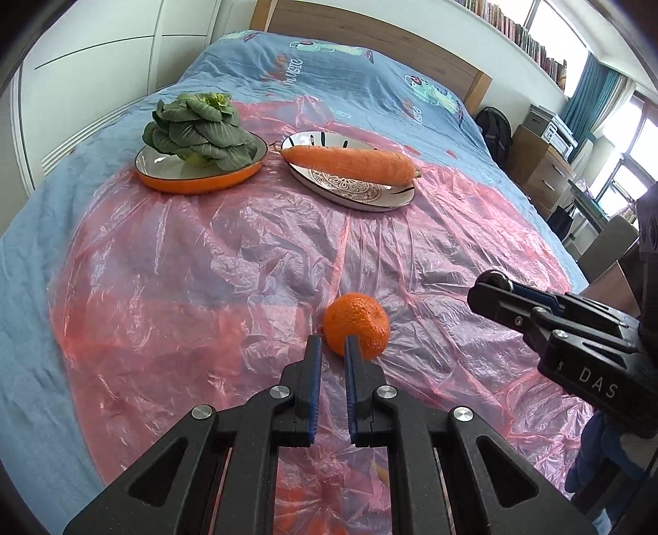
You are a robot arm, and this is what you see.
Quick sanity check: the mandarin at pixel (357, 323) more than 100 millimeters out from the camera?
yes
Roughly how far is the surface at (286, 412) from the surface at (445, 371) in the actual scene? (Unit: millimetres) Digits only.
155
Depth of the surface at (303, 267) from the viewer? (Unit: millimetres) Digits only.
193
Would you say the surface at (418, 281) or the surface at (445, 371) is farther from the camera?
surface at (418, 281)
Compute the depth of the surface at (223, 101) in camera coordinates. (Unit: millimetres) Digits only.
222
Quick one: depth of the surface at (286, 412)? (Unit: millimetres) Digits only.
69
